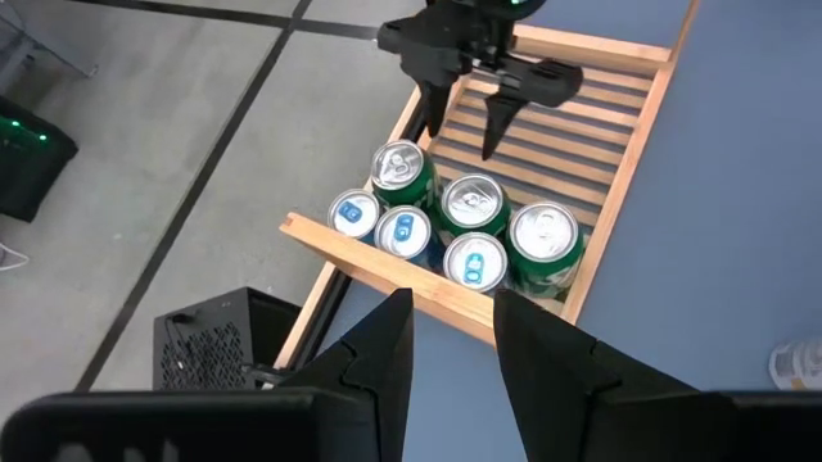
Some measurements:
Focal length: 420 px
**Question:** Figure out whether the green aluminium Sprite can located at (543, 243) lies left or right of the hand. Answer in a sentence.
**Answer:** The green aluminium Sprite can located at (543, 243) lies to the gripper's right.

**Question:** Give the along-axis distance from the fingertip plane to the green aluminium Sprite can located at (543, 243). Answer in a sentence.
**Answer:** The gripper's remaining advance to be level with the green aluminium Sprite can located at (543, 243) is 0.220m.

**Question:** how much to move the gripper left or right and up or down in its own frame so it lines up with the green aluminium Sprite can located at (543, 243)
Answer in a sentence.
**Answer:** To line the gripper up with the green aluminium Sprite can located at (543, 243) in its own frame, it should move 0.094m right and 0.066m down.

